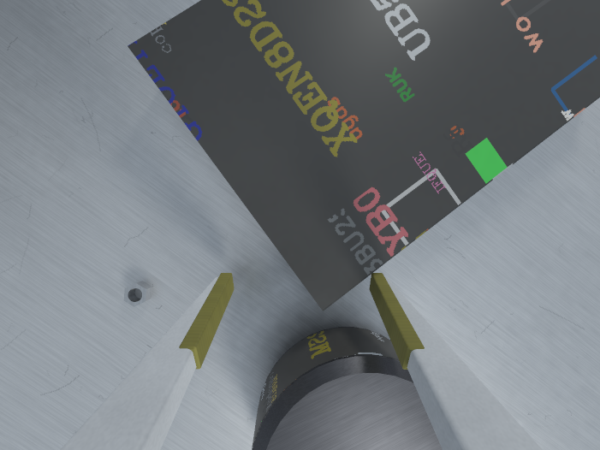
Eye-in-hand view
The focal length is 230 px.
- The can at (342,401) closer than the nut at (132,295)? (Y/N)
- Y
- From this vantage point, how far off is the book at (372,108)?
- approx. 3.9 in
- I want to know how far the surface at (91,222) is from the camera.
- approx. 4.4 in
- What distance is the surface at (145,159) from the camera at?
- approx. 4.5 in
